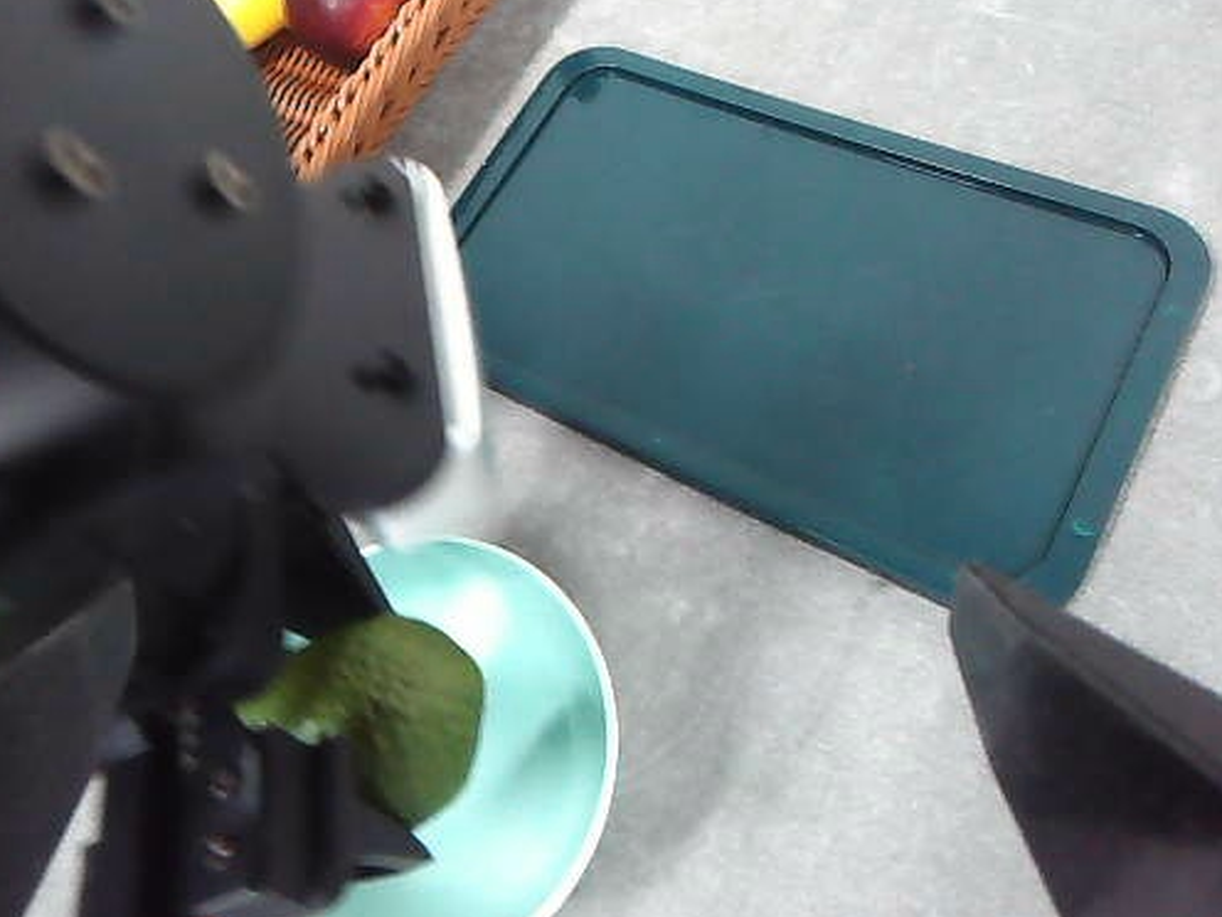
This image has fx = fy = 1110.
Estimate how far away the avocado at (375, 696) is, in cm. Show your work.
True span ~ 4.7 cm
Endpoints: (301, 649), (475, 760)
Span in the image = sqrt((475 - 301)**2 + (760 - 649)**2) = 206 px
Distance from the camera = focal length * true span / span in the image = 1110 * 4.7 / 206 = 25.3 cm
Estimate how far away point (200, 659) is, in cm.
19.0
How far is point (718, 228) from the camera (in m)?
0.438
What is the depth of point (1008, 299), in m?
0.395
